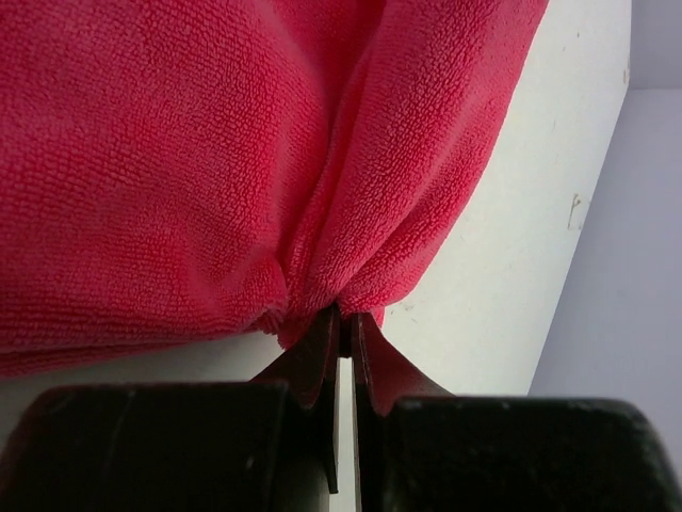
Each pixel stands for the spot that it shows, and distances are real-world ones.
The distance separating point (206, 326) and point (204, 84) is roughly 2.4 in.
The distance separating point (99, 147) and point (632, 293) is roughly 25.8 in.
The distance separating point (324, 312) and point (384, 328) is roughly 3.7 in.
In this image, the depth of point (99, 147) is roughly 3.3 in.
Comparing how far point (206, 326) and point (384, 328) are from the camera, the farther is point (384, 328).
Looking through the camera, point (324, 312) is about 5.2 in away.
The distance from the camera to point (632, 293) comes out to 22.3 in.
